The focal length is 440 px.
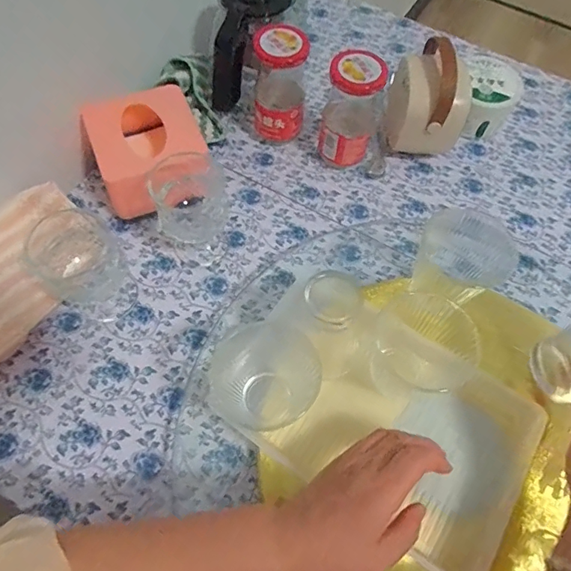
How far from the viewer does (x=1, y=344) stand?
39.4cm

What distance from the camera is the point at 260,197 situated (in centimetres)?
52.1

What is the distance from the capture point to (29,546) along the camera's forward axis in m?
0.256

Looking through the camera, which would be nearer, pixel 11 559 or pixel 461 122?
pixel 11 559

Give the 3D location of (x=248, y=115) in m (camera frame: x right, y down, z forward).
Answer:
(-0.047, -0.218, 0.567)

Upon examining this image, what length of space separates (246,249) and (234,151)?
142mm

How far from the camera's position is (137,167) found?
459 millimetres

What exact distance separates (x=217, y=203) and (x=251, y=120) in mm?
135

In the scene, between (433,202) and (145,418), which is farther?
(433,202)

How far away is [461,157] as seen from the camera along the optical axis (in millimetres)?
562

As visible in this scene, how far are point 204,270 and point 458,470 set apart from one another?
304 millimetres

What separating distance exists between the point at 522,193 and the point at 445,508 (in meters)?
0.386

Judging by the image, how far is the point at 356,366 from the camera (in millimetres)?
391

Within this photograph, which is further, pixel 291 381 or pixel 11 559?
pixel 291 381

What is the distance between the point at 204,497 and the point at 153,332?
0.161 metres

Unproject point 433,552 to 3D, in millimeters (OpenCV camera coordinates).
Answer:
(111, 201, 333)

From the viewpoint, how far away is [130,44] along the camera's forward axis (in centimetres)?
45.8

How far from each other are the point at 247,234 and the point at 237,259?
0.113ft

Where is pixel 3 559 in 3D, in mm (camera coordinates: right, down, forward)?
(-157, 152, 246)

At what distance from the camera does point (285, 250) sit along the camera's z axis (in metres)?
0.489

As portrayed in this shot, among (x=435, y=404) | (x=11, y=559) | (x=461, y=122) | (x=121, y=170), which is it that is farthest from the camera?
(x=461, y=122)

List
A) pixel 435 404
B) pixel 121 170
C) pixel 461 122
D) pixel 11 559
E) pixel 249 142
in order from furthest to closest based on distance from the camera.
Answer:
pixel 249 142, pixel 461 122, pixel 121 170, pixel 435 404, pixel 11 559

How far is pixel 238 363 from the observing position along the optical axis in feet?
1.271
